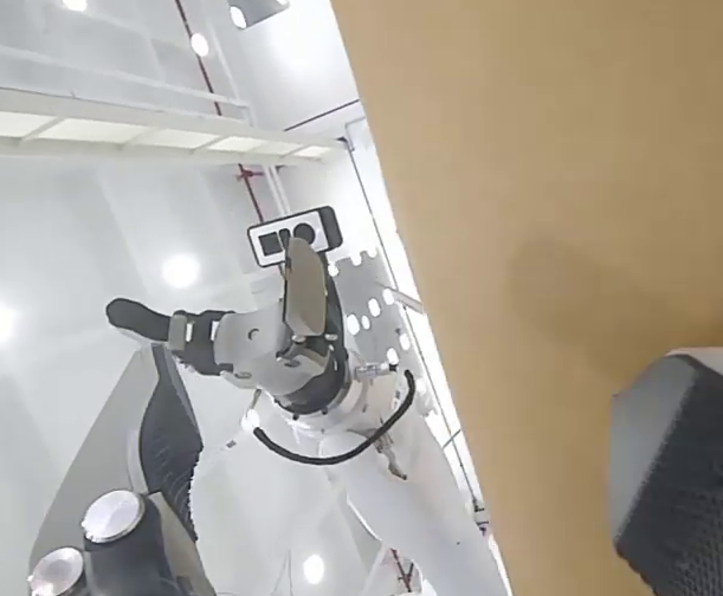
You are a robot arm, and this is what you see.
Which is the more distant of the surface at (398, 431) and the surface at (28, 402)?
As for the surface at (398, 431) and the surface at (28, 402), the farther away is the surface at (28, 402).
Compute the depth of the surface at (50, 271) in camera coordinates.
The surface at (50, 271) has a depth from the camera of 15.1 feet.
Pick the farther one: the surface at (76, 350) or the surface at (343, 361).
When the surface at (76, 350) and the surface at (343, 361) are compared by camera distance, the farther is the surface at (76, 350).
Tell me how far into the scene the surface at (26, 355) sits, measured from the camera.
The z-distance from the camera to the surface at (26, 355) is 14.1 feet.
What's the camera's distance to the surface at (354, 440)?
Seen from the camera, the surface at (354, 440) lies at a depth of 1.7 feet.
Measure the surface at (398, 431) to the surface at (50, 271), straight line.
The actual distance between the surface at (398, 431) and the surface at (50, 271) is close to 15.4 feet.
